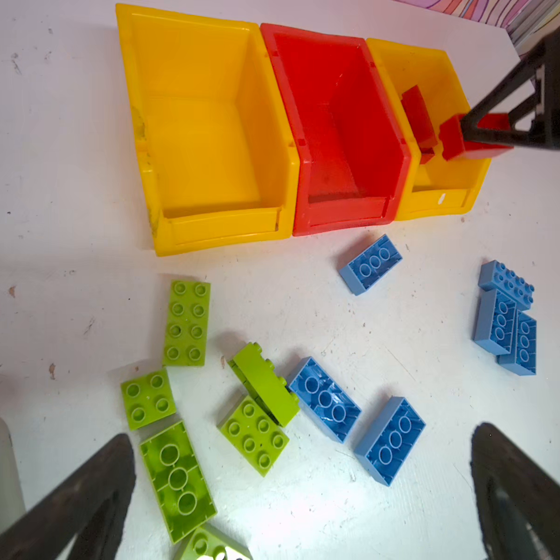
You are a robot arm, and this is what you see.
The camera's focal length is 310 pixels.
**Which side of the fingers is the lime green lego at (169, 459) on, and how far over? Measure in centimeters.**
8.0 centimeters left

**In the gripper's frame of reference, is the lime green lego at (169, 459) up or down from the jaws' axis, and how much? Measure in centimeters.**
12.0 centimeters down

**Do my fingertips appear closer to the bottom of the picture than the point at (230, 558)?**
no

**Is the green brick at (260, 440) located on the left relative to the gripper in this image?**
yes

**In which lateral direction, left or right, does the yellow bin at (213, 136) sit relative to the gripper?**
left

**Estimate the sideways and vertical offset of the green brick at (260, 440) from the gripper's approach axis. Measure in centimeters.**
1.8 centimeters left, 12.8 centimeters down

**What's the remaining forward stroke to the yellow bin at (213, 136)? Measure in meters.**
0.292 meters

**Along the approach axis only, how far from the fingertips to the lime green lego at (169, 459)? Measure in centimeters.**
8.2 centimeters

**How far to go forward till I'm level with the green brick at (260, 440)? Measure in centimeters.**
10.2 centimeters

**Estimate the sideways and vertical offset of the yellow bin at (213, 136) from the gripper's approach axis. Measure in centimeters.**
7.2 centimeters left, 6.1 centimeters up

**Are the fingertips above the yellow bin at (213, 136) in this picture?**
no

